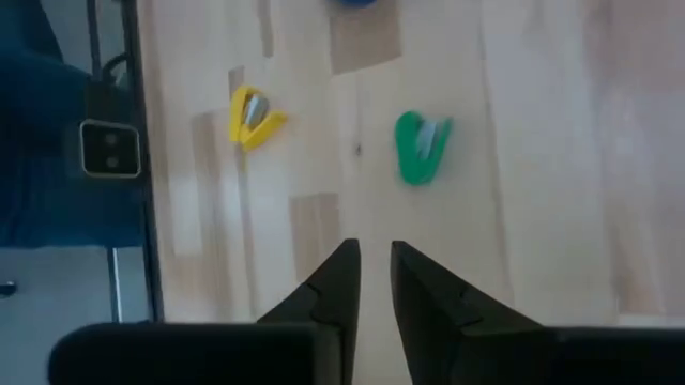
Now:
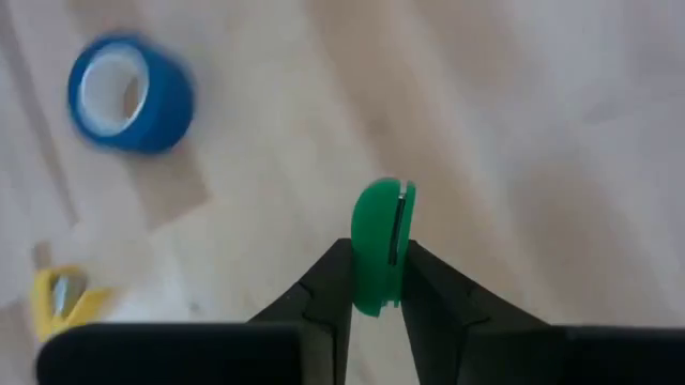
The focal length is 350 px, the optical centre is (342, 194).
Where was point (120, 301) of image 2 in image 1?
[294, 127]
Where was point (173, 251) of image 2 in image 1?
[351, 96]
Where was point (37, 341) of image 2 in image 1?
[219, 146]
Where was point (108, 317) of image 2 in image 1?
[279, 139]
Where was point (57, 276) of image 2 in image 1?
[251, 93]
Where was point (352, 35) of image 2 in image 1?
out of view
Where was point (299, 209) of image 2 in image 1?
[483, 80]
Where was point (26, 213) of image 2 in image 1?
[231, 41]
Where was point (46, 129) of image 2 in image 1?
out of view
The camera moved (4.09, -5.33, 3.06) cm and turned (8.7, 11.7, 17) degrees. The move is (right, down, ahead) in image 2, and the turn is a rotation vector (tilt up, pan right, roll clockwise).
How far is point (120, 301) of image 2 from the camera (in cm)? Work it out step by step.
Same point in image 1: (294, 127)
Lens distortion: small
Without the rotation = (294, 127) rotated by (-8.7, -11.7, -17) degrees = (210, 207)
Shift in y = 207 − 301 = -94 px
Pixels from centre = 207 − 194 = 13 px
Depth = (focal length × move down − pixels from centre × move ahead) ÷ shift = (350 × (-5.33) − 13 × 3.06) ÷ (-94) = (-1865.5 − 39.78) ÷ (-94) = -1905.28 ÷ (-94) = 20.3 cm
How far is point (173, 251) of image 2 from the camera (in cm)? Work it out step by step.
Same point in image 1: (351, 96)
Lens distortion: small
Without the rotation = (351, 96) rotated by (-8.7, -11.7, -17) degrees = (259, 161)
Shift in y = 161 − 251 = -90 px
Pixels from centre = 161 − 194 = -33 px
Depth = (focal length × move down − pixels from centre × move ahead) ÷ shift = (350 × (-5.33) − (-33) × 3.06) ÷ (-90) = (-1865.5 − (-100.98)) ÷ (-90) = -1764.52 ÷ (-90) = 19.6 cm
